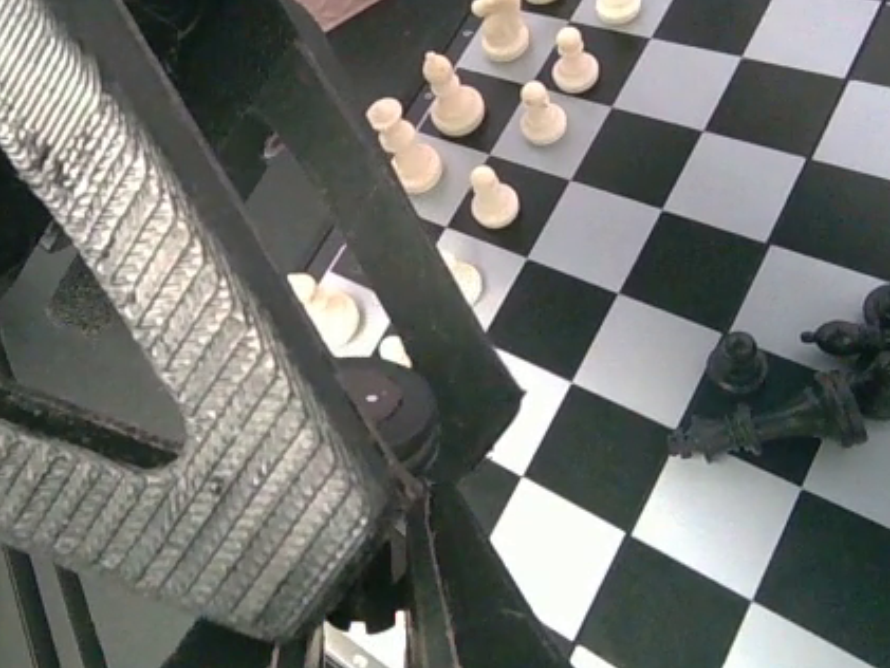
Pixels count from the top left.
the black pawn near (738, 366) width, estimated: 1.5 cm
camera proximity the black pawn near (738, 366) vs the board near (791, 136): the black pawn
